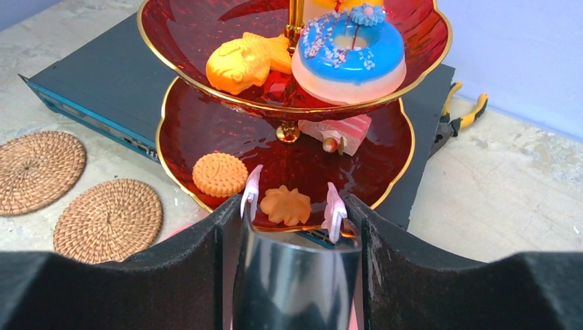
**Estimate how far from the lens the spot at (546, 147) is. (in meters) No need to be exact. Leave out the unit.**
0.38

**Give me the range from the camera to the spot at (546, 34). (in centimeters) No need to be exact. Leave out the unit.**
35

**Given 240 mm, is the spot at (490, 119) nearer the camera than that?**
no

